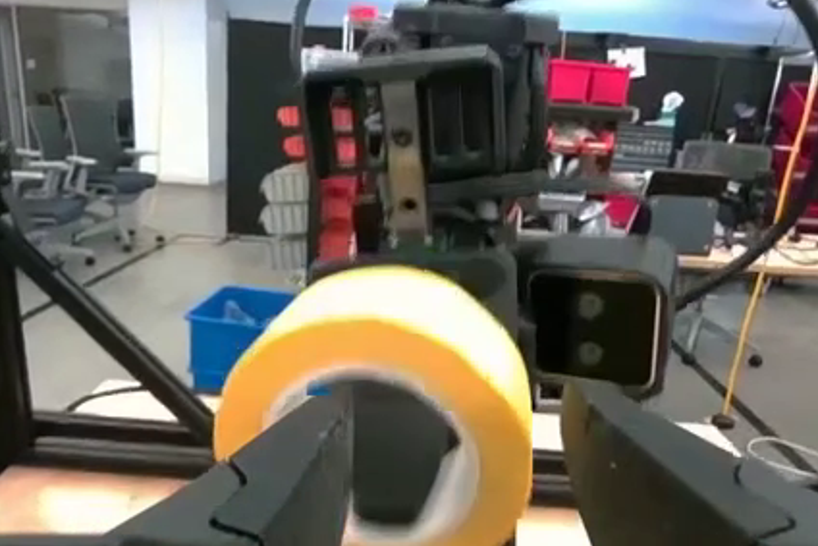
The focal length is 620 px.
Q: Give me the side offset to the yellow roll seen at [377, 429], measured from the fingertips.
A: 1.4 centimeters left to line up with the yellow roll seen at [377, 429].
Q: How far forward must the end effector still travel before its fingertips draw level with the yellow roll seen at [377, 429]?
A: 1.6 centimeters forward.
